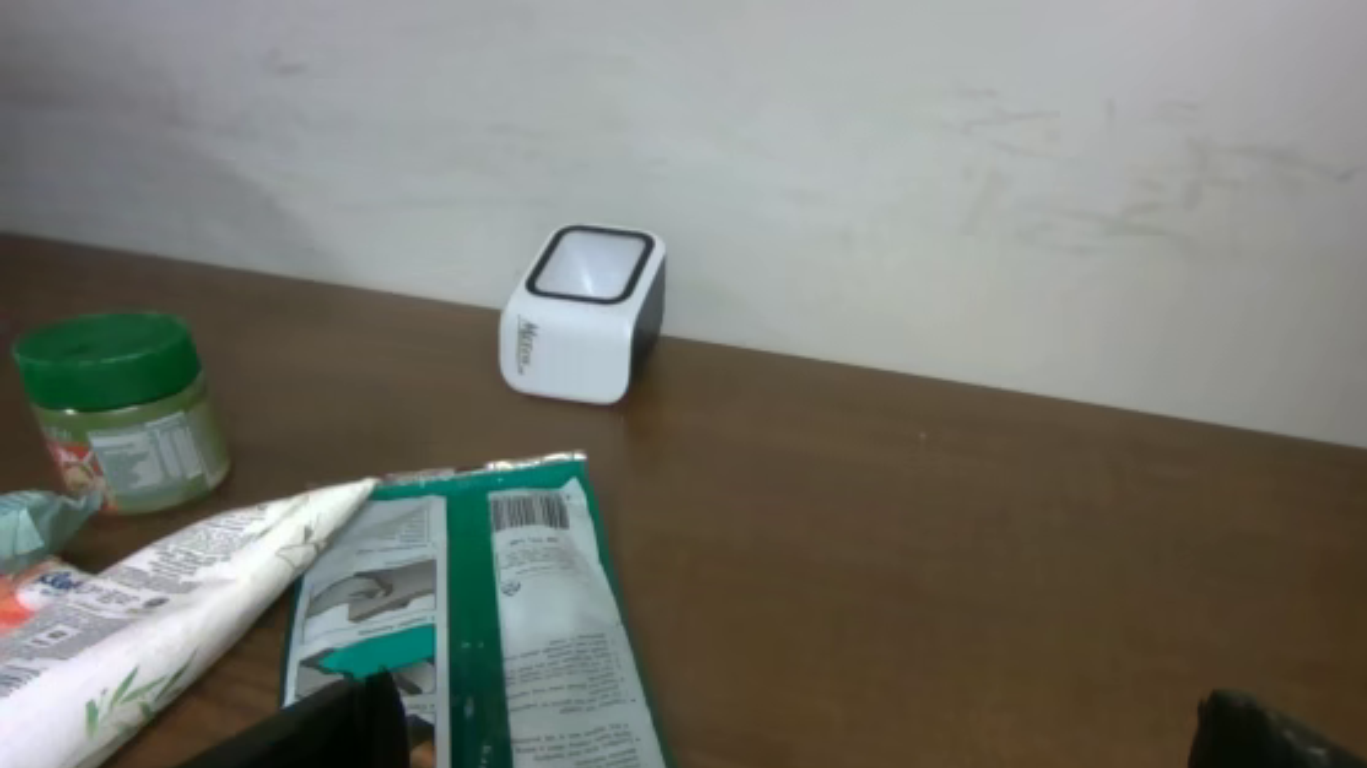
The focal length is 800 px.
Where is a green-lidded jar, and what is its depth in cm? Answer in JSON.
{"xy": [111, 366], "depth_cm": 35.9}
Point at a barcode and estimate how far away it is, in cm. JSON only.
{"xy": [521, 511], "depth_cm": 39.9}
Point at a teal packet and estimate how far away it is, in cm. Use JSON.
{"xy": [455, 597], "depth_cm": 33.9}
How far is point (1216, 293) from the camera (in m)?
0.552
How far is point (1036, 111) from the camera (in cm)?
52.3
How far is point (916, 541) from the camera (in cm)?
43.4
